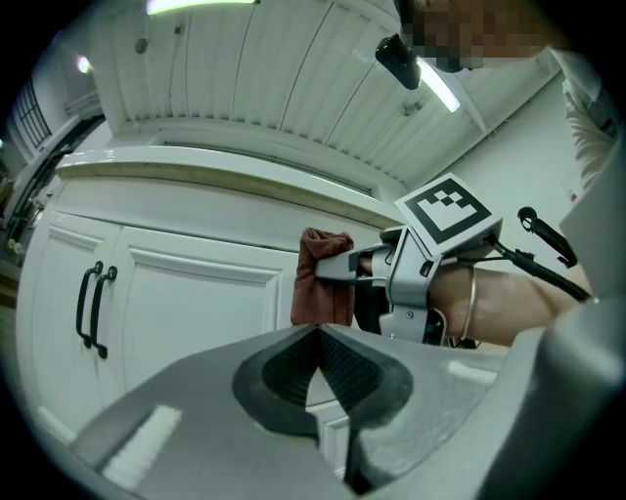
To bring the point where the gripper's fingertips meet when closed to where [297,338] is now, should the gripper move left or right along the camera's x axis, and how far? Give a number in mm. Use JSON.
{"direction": "left", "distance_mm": 18}

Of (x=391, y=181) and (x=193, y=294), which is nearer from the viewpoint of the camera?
(x=193, y=294)

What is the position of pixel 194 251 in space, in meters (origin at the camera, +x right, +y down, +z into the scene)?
(-0.161, 0.001, 0.168)

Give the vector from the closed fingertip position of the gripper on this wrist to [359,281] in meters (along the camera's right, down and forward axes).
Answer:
(0.034, -0.024, 0.021)

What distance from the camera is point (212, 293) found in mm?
164

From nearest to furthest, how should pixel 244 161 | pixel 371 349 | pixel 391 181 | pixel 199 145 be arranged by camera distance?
pixel 371 349
pixel 244 161
pixel 199 145
pixel 391 181

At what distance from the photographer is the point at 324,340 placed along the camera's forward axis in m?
0.097

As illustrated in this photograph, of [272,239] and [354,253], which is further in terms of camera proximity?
[272,239]

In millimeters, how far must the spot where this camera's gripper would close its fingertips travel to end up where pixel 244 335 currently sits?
121

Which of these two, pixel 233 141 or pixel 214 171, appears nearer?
pixel 214 171

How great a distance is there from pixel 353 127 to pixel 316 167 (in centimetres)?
80.0

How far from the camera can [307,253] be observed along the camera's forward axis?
0.179 m

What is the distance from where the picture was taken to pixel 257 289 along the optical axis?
0.624 feet

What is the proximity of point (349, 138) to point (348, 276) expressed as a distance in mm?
2449

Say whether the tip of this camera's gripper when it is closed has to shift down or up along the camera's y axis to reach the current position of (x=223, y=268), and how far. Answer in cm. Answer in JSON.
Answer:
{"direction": "up", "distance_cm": 3.0}

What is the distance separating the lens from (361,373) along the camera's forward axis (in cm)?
6.2

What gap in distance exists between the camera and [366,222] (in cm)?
32.1

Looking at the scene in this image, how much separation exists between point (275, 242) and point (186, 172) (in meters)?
0.193

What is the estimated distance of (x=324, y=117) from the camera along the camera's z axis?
1583mm

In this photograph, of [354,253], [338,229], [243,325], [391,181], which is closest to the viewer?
[354,253]

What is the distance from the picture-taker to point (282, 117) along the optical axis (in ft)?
5.244

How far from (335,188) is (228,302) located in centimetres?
26.2

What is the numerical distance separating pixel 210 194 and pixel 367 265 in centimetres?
25.4

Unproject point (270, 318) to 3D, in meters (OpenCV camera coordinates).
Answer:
(-0.057, 0.090, 0.180)

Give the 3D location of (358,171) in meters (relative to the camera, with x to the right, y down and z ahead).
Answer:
(0.726, -1.283, 2.157)

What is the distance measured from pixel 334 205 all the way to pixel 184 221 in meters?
0.254

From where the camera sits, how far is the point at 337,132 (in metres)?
1.770
